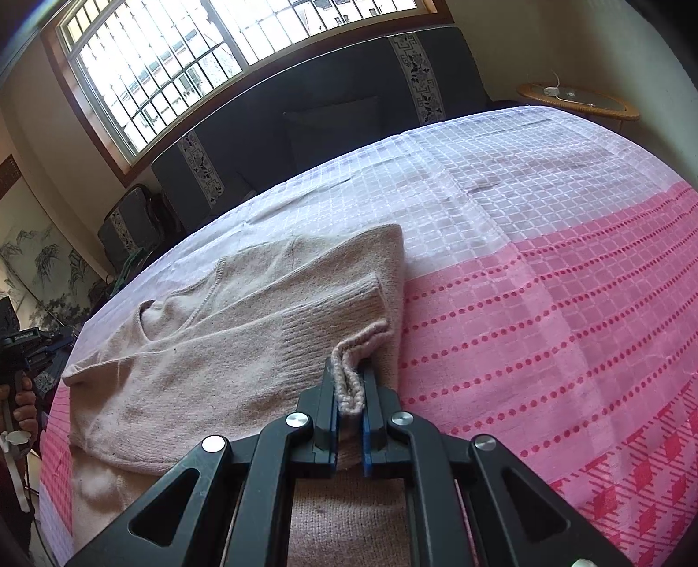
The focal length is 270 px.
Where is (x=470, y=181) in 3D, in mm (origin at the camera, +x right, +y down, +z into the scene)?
(108, -92, 212)

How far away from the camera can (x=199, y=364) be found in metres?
0.16

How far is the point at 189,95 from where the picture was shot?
1067 mm

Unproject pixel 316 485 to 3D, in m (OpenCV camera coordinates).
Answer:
(-0.014, 0.087, 0.093)

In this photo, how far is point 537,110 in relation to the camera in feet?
0.93

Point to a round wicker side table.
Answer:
(578, 102)

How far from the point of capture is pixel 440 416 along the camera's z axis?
0.347 feet

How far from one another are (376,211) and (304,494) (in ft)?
0.70

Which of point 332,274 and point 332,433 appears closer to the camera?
point 332,433

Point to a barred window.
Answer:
(243,47)

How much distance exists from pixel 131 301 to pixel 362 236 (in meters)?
0.44

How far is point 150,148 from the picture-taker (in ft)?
3.44

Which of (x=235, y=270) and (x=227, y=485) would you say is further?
(x=235, y=270)

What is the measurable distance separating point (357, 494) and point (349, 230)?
19.0 centimetres

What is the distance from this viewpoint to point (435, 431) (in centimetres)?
6.9

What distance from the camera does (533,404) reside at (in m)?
0.09

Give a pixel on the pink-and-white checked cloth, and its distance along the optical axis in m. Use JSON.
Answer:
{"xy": [547, 272], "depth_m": 0.129}

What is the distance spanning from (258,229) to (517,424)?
30.3 cm

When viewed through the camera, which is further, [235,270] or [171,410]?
[235,270]

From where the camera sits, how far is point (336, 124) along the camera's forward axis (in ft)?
2.78

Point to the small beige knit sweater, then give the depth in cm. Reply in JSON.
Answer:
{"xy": [243, 316], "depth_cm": 18.1}
